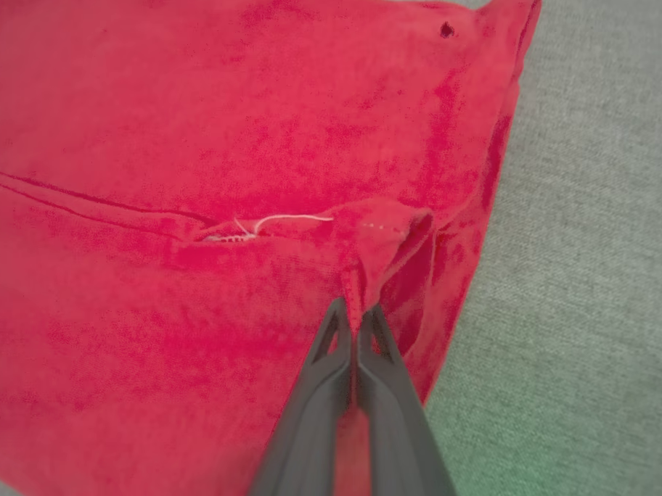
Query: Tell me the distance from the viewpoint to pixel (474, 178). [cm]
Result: approx. 10.8 cm
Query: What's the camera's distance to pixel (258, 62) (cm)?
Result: approx. 14.2 cm
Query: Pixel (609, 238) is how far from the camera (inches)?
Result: approx. 4.3 in
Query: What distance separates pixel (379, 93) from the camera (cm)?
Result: approx. 12.5 cm
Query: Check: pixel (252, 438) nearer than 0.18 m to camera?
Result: yes
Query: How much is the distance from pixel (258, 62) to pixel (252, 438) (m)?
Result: approx. 0.135 m
